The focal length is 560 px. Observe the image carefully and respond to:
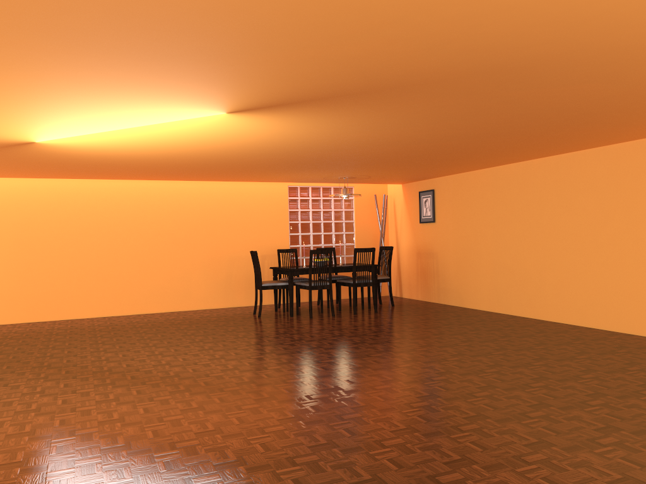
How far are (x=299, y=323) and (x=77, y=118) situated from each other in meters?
3.38

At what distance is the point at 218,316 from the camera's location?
6.95 m

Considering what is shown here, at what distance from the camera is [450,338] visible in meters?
5.03

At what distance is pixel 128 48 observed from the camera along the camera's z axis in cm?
226

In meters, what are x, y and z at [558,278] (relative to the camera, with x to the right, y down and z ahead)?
(2.41, 0.38, 5.72)

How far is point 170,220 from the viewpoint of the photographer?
7.49 metres

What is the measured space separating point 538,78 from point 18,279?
20.7ft

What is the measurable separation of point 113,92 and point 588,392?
122 inches

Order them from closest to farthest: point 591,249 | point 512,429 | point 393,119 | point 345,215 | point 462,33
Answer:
1. point 462,33
2. point 512,429
3. point 393,119
4. point 591,249
5. point 345,215

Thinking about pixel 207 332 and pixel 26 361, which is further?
pixel 207 332

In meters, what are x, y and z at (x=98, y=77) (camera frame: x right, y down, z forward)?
(-1.06, -0.78, 2.65)

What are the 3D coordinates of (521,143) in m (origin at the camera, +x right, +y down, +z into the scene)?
(1.74, -0.86, 4.90)

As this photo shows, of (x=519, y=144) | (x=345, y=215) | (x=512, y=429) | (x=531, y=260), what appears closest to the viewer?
(x=512, y=429)

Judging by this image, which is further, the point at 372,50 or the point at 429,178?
the point at 429,178

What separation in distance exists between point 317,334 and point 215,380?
1832mm

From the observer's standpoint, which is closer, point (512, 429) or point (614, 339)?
point (512, 429)

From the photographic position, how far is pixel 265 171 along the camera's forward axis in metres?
6.43

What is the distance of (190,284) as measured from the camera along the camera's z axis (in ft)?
24.9

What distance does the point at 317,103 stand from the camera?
3.25 metres

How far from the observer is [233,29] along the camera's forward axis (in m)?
2.09

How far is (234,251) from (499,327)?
383cm

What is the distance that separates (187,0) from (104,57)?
708mm

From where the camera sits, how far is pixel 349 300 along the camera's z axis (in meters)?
7.55
